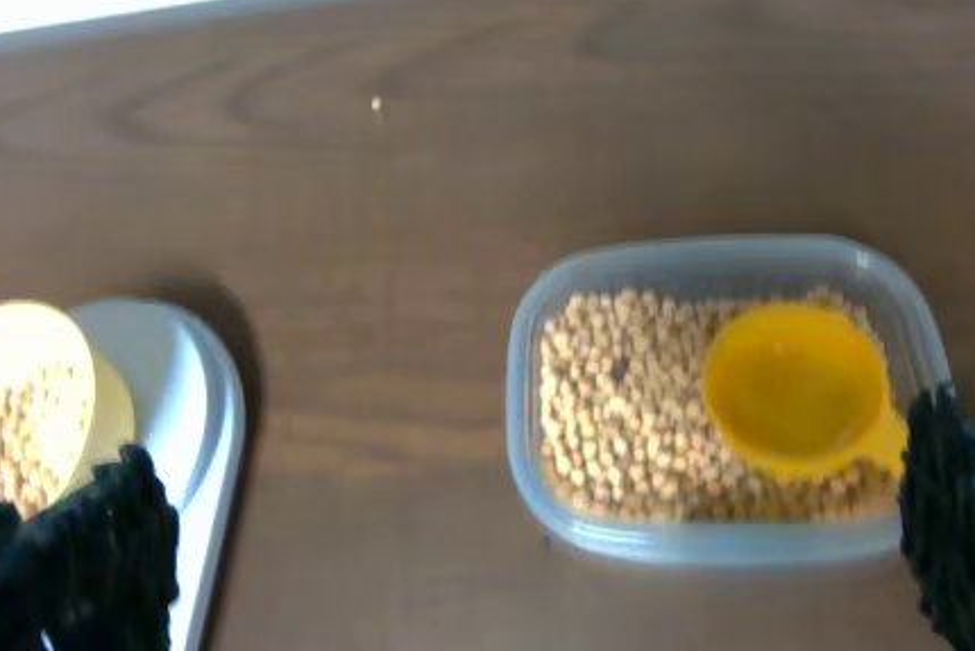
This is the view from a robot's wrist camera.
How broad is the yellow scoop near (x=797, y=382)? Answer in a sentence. A grasp on the yellow scoop near (x=797, y=382) requires a jaw opening of about 65 mm.
